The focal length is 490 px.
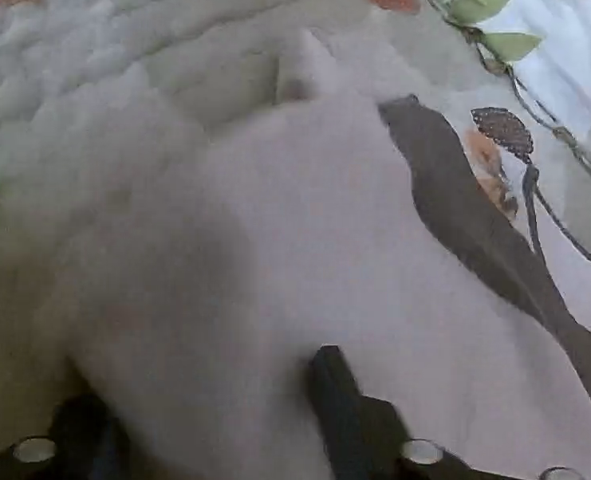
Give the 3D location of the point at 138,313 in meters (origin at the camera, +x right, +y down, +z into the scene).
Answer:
(-0.036, 0.018, 0.110)

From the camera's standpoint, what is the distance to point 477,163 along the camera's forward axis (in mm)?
282

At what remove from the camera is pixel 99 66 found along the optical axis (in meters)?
0.158

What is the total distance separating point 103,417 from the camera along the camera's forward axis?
0.087 meters

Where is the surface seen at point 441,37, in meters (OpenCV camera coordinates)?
(0.118, -0.155, 0.350)

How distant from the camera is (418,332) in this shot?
0.502 ft

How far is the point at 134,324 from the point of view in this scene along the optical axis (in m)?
0.108

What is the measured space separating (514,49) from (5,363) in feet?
1.382

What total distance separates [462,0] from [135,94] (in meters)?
0.324

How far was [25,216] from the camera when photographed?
0.381 feet

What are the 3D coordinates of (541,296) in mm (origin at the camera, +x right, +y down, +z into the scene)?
(129, 29, 232)

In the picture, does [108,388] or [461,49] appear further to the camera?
[461,49]

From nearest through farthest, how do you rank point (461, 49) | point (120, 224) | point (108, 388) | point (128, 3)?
point (108, 388), point (120, 224), point (128, 3), point (461, 49)

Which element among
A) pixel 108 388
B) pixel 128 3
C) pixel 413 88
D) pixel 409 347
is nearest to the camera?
pixel 108 388

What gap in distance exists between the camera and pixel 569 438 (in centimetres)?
16.1

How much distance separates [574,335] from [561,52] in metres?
0.254

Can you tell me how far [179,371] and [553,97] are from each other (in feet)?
1.335

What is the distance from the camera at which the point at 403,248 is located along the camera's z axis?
6.74 inches

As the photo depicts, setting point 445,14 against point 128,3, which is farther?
point 445,14

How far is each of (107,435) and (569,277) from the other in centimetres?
29.0

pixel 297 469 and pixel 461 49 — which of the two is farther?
pixel 461 49

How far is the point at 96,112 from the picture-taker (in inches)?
5.84

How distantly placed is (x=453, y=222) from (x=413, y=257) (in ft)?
0.143
